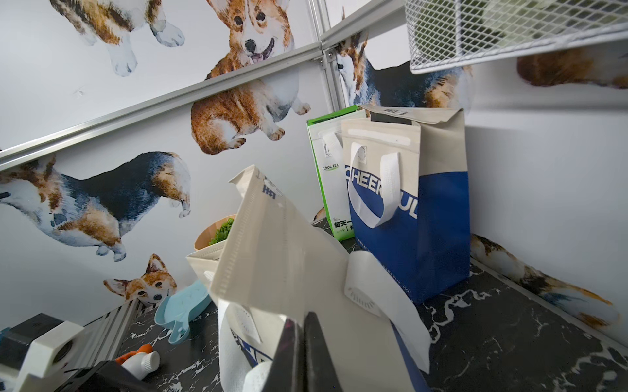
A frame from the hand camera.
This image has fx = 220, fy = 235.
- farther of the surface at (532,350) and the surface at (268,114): The surface at (268,114)
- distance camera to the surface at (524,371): 26.0 centimetres
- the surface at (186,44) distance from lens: 48.1 centimetres
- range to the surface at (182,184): 55.8 centimetres
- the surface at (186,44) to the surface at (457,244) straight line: 63.9 centimetres
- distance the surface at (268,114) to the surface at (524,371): 62.5 centimetres
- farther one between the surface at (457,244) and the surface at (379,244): The surface at (379,244)
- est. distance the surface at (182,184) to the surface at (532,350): 69.5 centimetres
